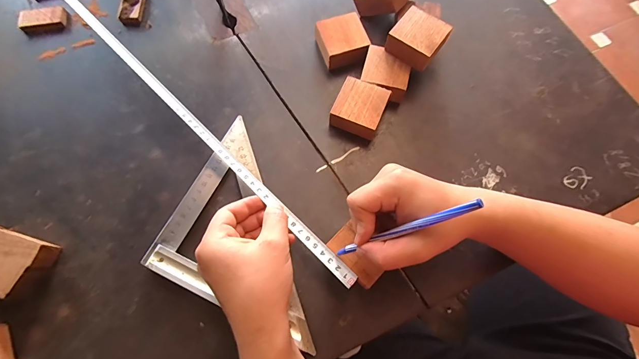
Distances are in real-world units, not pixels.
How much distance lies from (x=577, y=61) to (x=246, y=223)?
0.469 meters

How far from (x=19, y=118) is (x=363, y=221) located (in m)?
0.426

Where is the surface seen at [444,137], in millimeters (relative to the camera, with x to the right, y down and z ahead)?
(147, -50, 390)

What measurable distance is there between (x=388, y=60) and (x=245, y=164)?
8.27 inches

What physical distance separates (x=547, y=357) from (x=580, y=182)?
0.229m

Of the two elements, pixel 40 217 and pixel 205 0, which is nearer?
pixel 40 217

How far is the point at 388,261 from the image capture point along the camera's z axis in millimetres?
270

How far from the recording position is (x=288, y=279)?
27.4 cm

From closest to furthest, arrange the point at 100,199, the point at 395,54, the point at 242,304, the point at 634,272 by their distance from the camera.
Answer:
the point at 242,304 → the point at 634,272 → the point at 100,199 → the point at 395,54

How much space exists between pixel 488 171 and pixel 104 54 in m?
0.493

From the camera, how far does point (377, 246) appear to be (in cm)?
27.9

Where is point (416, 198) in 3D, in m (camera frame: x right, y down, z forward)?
(0.078, 0.015, 0.266)

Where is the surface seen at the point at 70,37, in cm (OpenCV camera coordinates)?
(-33.0, -19.0, 43.6)

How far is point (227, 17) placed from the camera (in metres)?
0.450

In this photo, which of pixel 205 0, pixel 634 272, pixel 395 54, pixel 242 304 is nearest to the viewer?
pixel 242 304

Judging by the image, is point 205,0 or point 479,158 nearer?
point 479,158

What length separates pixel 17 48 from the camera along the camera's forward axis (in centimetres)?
42.9

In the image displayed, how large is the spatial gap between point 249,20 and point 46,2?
0.281 metres

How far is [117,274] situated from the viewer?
1.098ft

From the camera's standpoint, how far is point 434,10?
1.393 ft

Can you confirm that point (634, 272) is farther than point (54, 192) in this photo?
No

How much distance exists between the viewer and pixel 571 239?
0.289 meters

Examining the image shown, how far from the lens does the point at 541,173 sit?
1.248 ft
